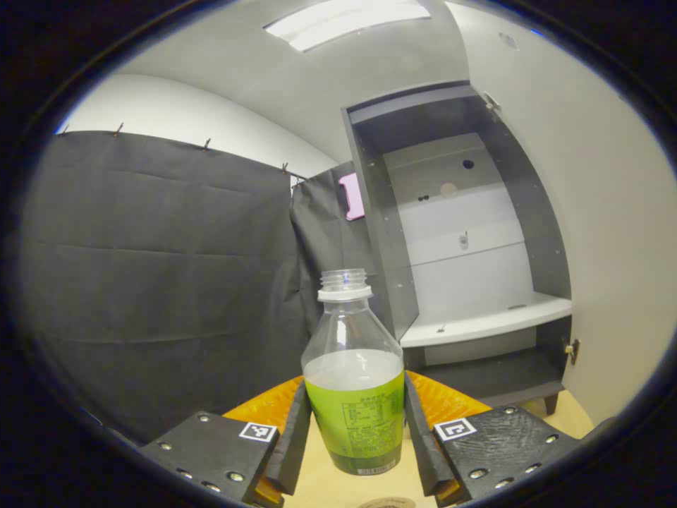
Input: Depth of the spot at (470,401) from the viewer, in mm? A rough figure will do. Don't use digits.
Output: Seventy-eight millimetres
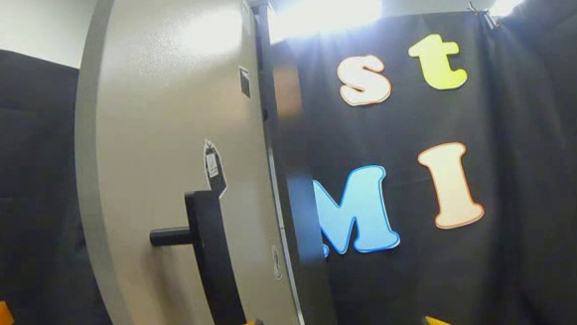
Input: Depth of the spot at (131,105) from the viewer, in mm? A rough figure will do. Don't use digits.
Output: One hundred fifty-nine millimetres
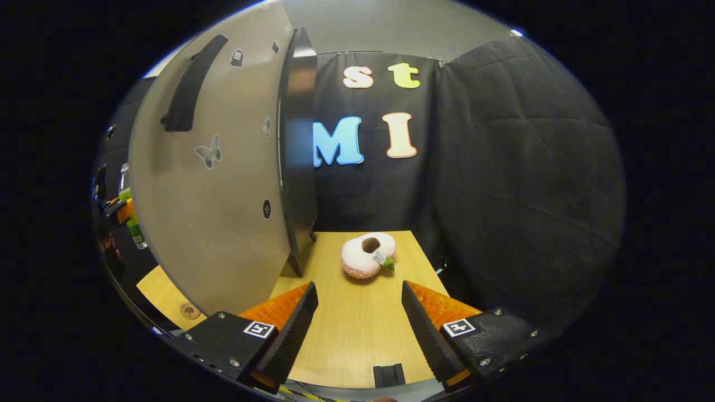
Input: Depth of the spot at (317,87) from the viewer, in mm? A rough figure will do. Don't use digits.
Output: Eight hundred eleven millimetres
